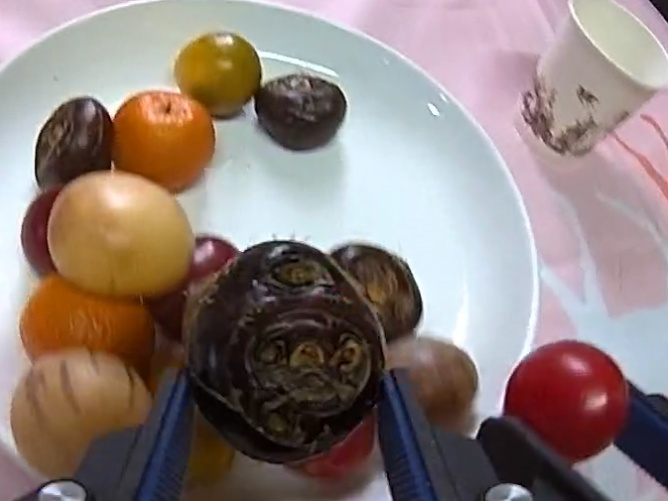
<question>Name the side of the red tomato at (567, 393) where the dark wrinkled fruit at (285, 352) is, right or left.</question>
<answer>Left</answer>
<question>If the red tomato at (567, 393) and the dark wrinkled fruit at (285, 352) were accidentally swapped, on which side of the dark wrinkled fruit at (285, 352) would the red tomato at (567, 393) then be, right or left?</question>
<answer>Left</answer>
